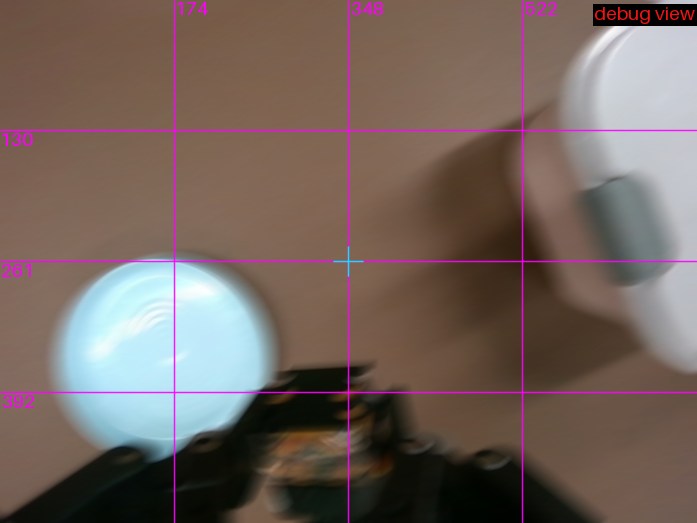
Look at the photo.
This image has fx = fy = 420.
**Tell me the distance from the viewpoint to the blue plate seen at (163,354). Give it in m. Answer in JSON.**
{"answer_m": 0.386}

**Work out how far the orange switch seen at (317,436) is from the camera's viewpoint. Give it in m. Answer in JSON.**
{"answer_m": 0.119}

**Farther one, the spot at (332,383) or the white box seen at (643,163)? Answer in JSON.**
{"answer": "white box seen at (643,163)"}

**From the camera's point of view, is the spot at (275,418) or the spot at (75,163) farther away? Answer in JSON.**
{"answer": "spot at (75,163)"}

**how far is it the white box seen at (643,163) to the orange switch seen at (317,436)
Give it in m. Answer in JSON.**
{"answer_m": 0.252}

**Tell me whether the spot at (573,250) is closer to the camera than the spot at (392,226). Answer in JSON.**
{"answer": true}

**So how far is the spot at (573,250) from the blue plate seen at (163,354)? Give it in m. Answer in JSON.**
{"answer_m": 0.366}

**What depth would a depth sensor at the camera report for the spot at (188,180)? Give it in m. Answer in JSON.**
{"answer_m": 0.385}

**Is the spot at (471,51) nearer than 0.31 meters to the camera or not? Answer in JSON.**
{"answer": false}

